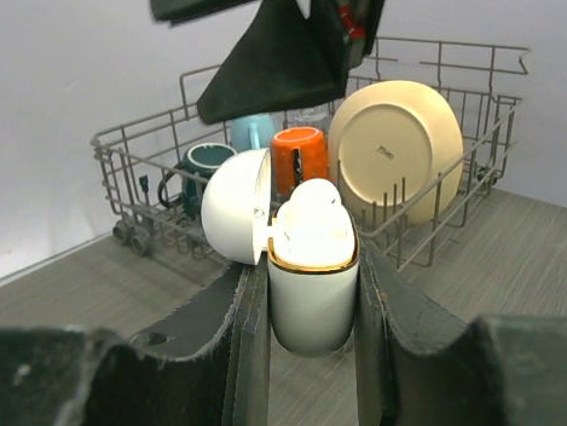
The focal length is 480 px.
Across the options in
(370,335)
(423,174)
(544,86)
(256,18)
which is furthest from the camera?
(544,86)

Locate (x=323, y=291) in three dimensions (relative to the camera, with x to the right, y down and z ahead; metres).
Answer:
(0.009, 0.018, 0.108)

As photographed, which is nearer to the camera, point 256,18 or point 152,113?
point 256,18

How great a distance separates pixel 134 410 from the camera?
0.045 meters

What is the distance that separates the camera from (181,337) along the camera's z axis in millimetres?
76

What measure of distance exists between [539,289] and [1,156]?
0.700 meters

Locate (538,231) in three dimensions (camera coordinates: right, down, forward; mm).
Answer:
(384, 29, 684)

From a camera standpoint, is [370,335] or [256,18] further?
[256,18]

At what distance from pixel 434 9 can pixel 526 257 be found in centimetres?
45.0

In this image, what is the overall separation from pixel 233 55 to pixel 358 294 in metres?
0.189

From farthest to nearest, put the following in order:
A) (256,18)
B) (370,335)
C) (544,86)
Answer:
(544,86) → (256,18) → (370,335)

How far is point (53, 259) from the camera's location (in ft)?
2.328

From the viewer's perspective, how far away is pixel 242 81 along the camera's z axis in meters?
0.257

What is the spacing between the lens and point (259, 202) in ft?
0.378

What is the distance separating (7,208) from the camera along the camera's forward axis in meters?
0.657

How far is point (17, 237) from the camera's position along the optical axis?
0.679 metres

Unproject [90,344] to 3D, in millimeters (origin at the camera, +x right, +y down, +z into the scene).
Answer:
(-14, 10, 37)

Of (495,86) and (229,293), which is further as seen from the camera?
(495,86)

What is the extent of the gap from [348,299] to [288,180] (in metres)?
0.600

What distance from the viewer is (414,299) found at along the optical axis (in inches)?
3.69

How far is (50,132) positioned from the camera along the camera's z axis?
66.1 centimetres

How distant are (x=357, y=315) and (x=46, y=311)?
568 mm

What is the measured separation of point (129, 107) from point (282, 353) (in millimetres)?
445
